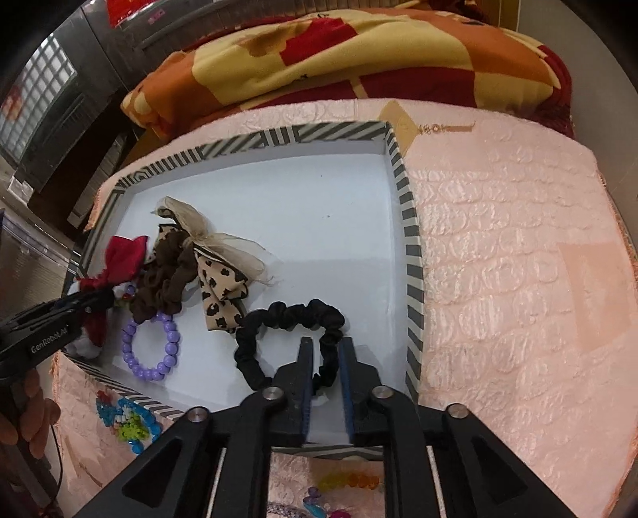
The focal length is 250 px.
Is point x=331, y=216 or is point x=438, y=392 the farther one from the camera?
I think point x=331, y=216.
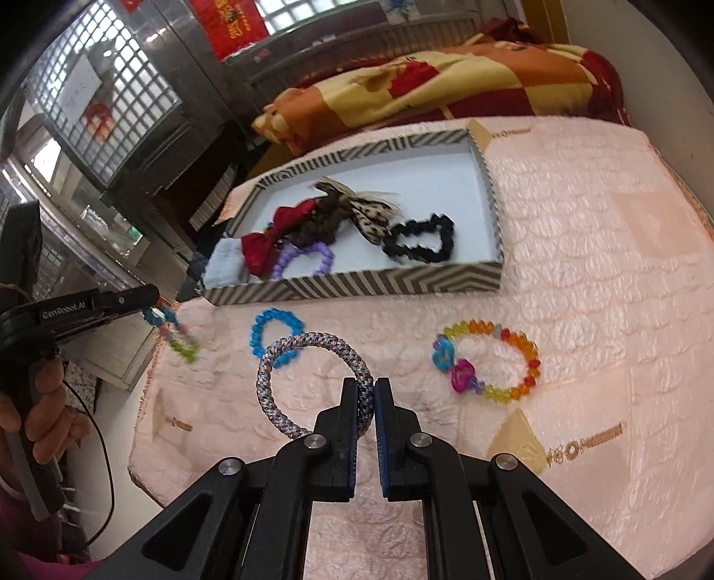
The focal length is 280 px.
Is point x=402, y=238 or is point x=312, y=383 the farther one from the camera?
I think point x=402, y=238.
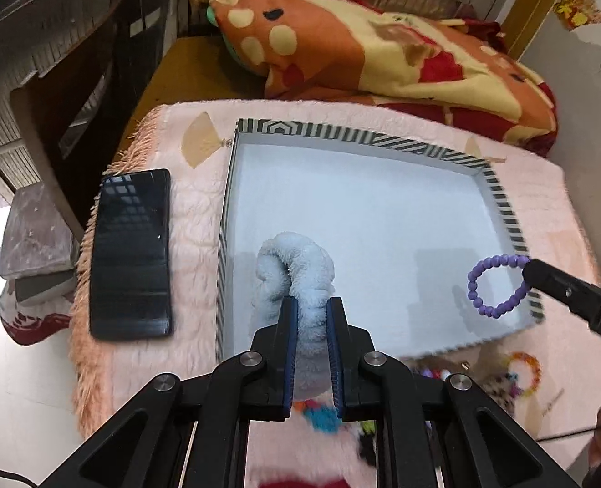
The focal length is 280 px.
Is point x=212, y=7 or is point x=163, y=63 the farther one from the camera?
I think point x=163, y=63.
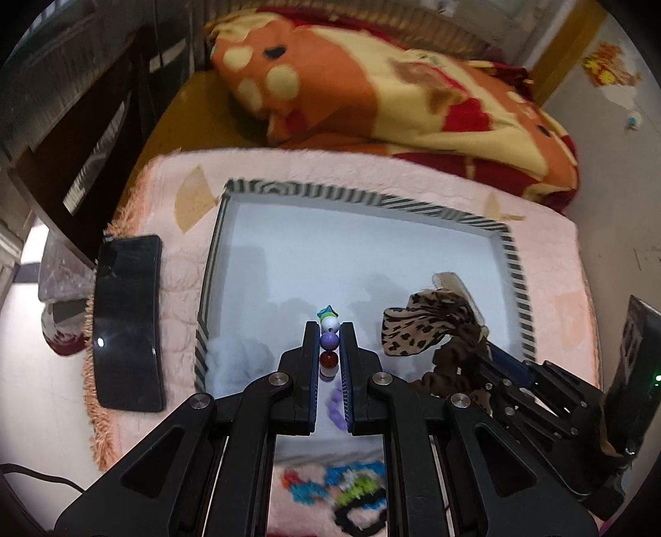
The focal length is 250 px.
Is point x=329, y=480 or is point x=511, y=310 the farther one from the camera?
I think point x=511, y=310.
